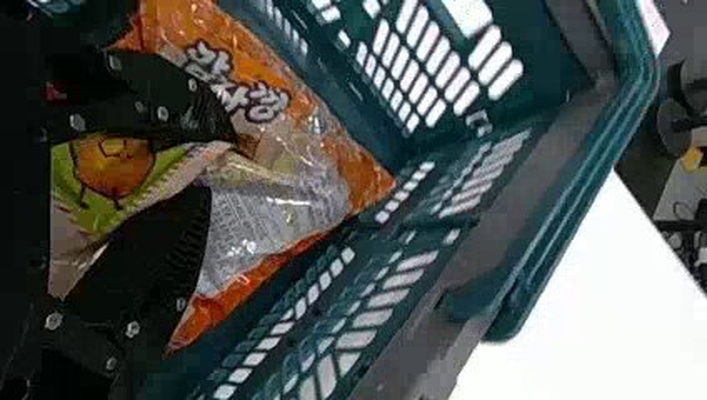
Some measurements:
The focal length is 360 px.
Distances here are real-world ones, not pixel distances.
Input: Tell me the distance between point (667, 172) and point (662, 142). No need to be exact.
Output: Close to 16 centimeters.
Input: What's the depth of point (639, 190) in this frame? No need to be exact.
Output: 173 centimeters from the camera.
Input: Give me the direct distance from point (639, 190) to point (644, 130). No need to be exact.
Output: They're about 31 centimeters apart.
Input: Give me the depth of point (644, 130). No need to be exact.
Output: Roughly 177 centimeters from the viewpoint.
